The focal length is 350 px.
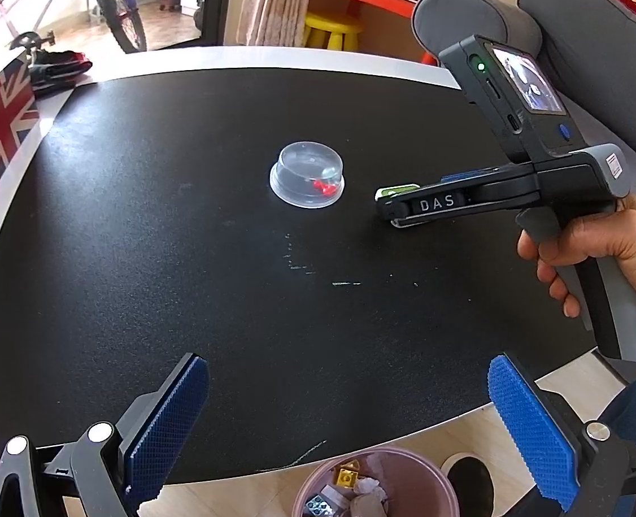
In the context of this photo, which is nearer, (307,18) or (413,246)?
(413,246)

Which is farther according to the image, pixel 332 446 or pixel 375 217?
pixel 375 217

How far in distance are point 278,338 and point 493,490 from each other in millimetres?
600

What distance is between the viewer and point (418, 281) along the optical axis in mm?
237

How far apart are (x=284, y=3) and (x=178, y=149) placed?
3.871 feet

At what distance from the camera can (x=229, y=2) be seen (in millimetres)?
1152

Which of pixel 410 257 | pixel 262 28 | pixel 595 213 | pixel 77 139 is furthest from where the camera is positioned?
pixel 262 28

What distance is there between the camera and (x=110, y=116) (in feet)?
0.995

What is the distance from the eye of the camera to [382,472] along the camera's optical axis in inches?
19.02

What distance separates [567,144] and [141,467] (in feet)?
0.719

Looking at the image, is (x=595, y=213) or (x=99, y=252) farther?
(x=99, y=252)

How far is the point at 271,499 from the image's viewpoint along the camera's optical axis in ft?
1.572

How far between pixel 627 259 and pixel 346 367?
165 millimetres

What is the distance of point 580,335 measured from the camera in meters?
0.230

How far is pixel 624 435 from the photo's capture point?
0.656 feet

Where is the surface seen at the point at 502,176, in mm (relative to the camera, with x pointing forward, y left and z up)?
(148, -89, 41)

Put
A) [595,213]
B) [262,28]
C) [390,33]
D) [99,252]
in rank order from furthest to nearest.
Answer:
[390,33], [262,28], [99,252], [595,213]

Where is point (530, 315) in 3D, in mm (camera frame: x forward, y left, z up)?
(235, -167, -45)

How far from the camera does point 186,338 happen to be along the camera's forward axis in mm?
185

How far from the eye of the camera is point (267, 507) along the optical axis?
0.470 meters

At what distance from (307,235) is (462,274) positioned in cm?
12.1

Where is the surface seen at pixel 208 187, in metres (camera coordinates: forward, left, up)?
(0.259, 0.086, 0.055)

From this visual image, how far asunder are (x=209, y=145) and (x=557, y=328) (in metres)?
0.339
